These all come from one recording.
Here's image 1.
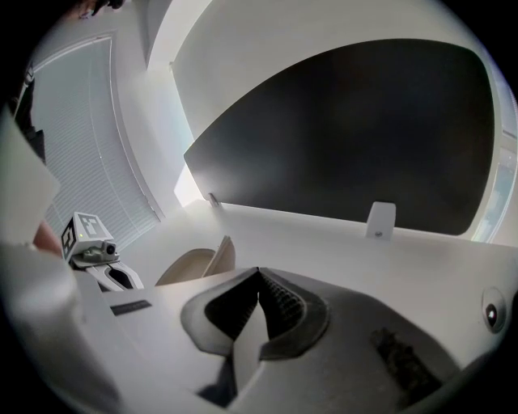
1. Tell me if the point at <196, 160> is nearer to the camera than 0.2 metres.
No.
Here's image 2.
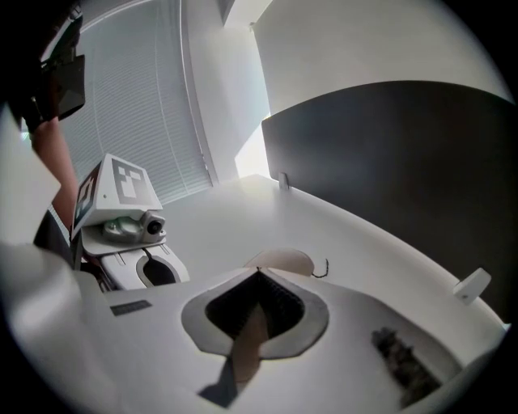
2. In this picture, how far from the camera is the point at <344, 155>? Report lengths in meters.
Roughly 0.195 metres.
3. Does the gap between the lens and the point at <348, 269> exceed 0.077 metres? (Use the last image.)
Yes.
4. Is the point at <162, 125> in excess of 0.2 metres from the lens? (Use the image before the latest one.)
Yes.
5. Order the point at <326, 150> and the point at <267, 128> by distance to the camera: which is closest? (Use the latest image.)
The point at <326, 150> is the nearer one.
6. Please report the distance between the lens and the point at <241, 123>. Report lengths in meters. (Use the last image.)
Roughly 0.593 metres from the viewpoint.
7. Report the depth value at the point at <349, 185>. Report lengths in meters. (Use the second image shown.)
Close to 0.212 metres.
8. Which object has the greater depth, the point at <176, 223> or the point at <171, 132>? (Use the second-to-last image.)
The point at <171, 132> is the farther one.
